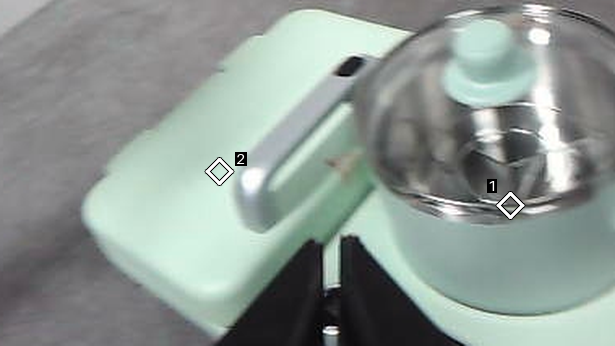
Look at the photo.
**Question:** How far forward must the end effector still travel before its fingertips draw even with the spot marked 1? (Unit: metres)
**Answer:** 0.19 m

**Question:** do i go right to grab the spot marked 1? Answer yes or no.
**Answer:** Yes

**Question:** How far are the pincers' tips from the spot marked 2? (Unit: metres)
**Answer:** 0.37 m

